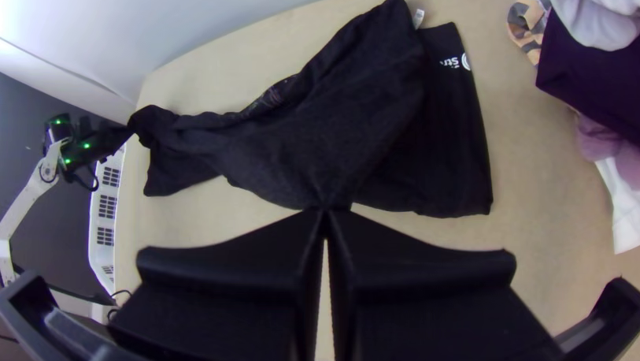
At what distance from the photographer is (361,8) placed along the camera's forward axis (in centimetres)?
33.4

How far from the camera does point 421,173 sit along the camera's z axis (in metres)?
0.257

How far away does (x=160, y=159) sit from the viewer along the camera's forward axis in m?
0.518

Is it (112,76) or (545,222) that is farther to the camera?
(112,76)

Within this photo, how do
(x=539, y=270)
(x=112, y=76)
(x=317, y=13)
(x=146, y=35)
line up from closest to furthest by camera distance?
(x=539, y=270)
(x=317, y=13)
(x=146, y=35)
(x=112, y=76)

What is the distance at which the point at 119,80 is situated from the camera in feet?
2.477

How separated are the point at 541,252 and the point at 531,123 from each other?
132mm

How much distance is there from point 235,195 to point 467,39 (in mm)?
382

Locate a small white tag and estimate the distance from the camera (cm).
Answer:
(419, 19), 28.5 cm

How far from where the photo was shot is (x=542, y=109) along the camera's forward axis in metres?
0.204

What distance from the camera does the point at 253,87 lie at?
0.414m

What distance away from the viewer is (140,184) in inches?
22.95

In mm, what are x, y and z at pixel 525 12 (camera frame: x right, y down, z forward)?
(205, -156, 169)

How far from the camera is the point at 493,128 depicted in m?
0.232

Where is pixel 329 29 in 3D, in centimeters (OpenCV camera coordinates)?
(1.3, -22.2, 35.6)

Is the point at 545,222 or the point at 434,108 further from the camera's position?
the point at 434,108

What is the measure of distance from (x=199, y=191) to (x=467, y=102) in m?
0.428

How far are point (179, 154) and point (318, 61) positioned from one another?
0.326 m
